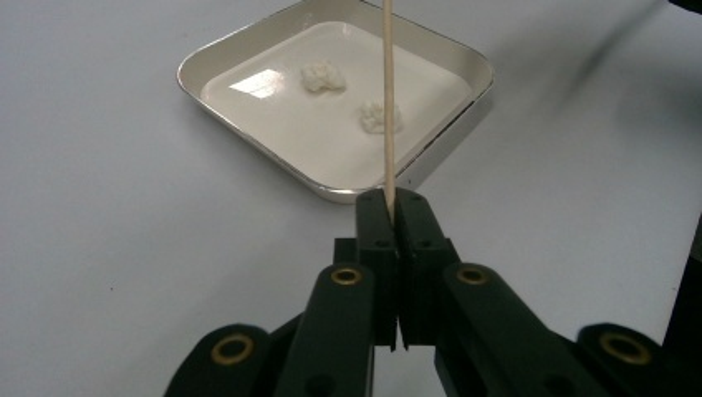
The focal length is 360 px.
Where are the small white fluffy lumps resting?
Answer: In the shallow metal-rimmed tray
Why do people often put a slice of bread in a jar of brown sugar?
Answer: The bread gives off moisture that keeps the sugar soft.
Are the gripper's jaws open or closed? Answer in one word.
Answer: Closed
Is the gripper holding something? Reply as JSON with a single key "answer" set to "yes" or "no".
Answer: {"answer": "yes"}
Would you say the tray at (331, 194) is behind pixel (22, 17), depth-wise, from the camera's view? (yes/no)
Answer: No.
